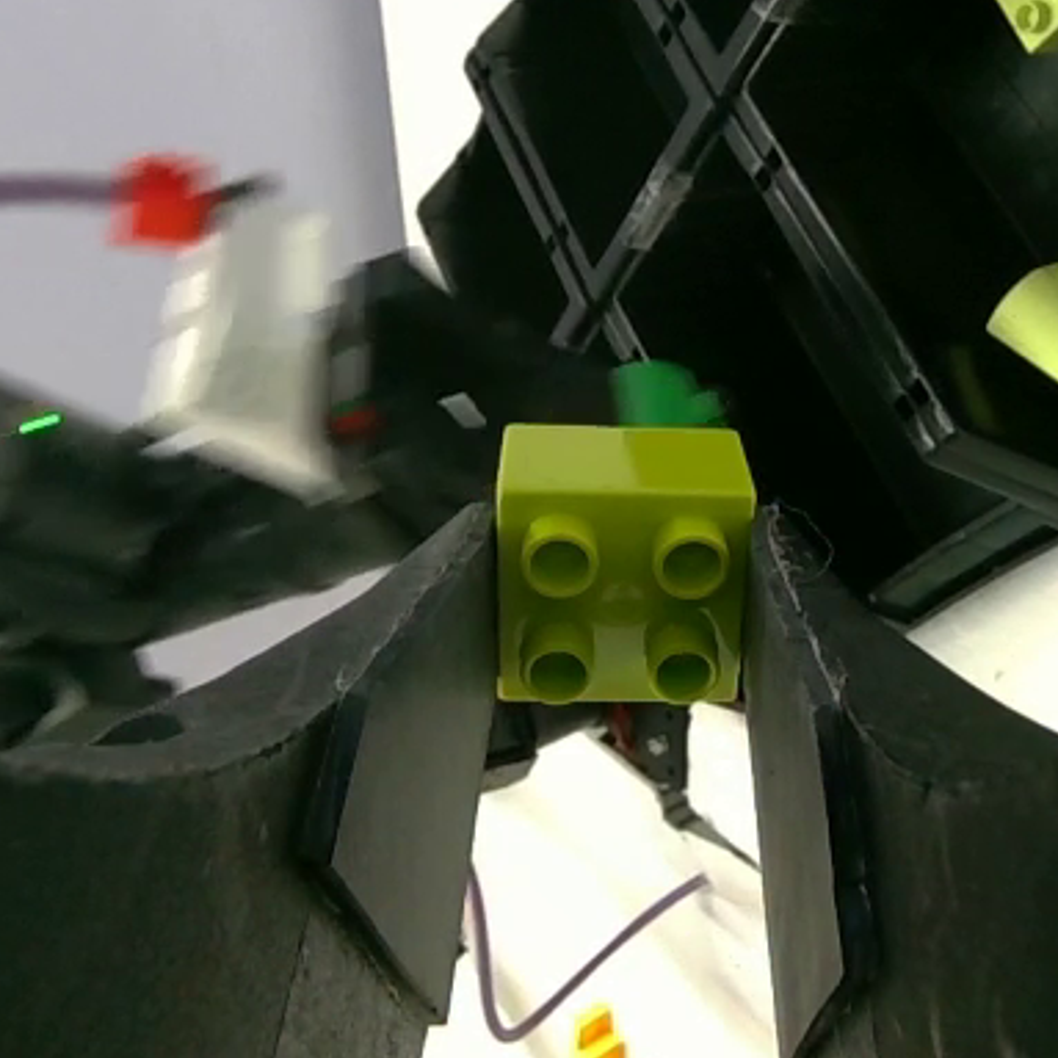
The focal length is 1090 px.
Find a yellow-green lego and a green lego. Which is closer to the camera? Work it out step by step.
Yellow-green lego: pixel (620, 523), depth ≈ 14.0 cm
Green lego: pixel (656, 393), depth ≈ 35.2 cm
Comparison: 14.0 < 35.2
Answer: yellow-green lego
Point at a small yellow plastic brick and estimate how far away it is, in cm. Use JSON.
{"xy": [1048, 26], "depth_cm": 31.3}
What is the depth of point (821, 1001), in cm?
7.1
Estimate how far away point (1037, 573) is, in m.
0.396
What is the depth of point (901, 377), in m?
0.320
